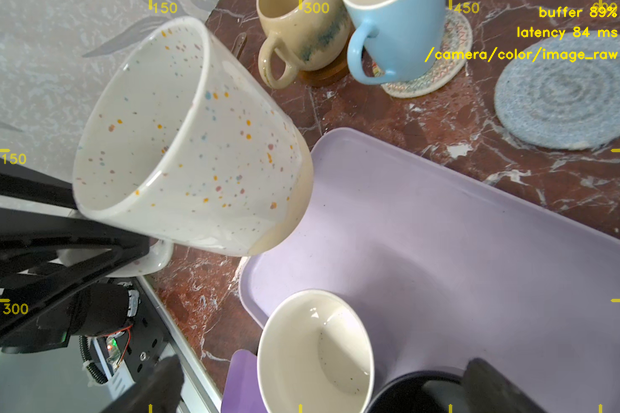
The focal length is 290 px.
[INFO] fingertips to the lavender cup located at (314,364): 182 mm
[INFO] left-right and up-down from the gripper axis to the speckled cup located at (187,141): left 43 mm, up 62 mm
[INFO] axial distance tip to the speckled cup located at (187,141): 36 mm
